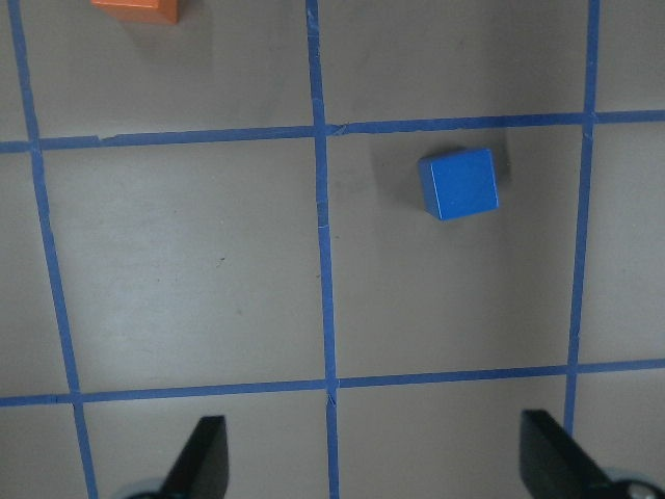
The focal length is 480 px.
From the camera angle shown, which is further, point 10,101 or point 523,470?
point 10,101

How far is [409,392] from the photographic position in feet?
1.560

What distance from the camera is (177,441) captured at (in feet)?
1.569

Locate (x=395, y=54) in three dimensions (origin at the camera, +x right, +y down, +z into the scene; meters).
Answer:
(0.051, -0.165, 0.409)

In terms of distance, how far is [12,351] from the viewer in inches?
17.79

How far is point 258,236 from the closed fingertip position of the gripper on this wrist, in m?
0.297

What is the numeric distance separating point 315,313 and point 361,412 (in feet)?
0.369

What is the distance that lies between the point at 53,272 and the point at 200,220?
14.2 centimetres

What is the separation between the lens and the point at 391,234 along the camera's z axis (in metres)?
0.441

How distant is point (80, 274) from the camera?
1.440 feet

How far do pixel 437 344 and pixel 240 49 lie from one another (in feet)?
1.051

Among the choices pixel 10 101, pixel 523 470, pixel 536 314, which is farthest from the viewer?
pixel 536 314

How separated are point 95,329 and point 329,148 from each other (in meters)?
0.274

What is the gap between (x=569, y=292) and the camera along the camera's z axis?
1.506 feet

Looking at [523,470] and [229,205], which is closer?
[523,470]

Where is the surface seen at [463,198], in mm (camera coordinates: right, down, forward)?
(103, -41, 386)

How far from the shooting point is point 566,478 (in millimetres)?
115

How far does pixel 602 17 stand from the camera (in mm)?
408

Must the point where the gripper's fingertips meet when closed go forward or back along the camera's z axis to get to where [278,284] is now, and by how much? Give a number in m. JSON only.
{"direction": "forward", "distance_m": 0.287}

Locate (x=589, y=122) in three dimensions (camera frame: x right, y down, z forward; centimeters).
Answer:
(22.5, -11.3, 42.6)

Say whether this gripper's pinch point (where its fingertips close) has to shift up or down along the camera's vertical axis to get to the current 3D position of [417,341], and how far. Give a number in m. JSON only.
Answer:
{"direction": "down", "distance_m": 0.031}

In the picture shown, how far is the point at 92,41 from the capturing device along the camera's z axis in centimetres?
39.8

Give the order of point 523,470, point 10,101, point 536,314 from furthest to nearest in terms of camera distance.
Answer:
1. point 536,314
2. point 10,101
3. point 523,470

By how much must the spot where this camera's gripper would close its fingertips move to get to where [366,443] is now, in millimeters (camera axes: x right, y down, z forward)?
(20, 137, 326)

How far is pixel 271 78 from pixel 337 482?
0.397m

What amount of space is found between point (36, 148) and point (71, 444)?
0.938 ft

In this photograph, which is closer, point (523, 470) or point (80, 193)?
point (523, 470)
